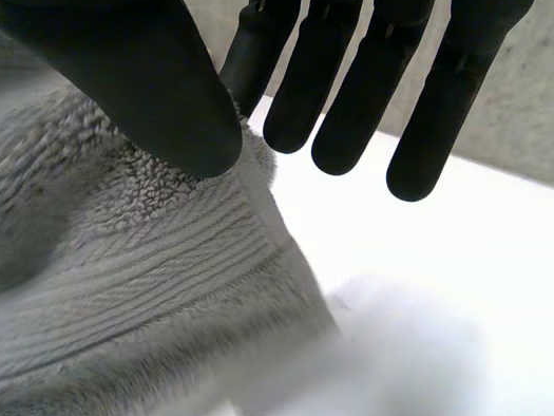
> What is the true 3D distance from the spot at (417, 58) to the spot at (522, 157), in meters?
roughly 0.199 meters
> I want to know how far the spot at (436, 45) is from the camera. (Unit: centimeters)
Approximately 56.4 centimeters.
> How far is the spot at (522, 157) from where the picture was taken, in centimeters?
About 54.3 centimeters from the camera.
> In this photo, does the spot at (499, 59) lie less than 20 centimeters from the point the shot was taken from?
no
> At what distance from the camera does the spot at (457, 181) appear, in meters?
Depth: 0.489 meters.
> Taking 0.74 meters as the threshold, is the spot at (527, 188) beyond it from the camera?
no
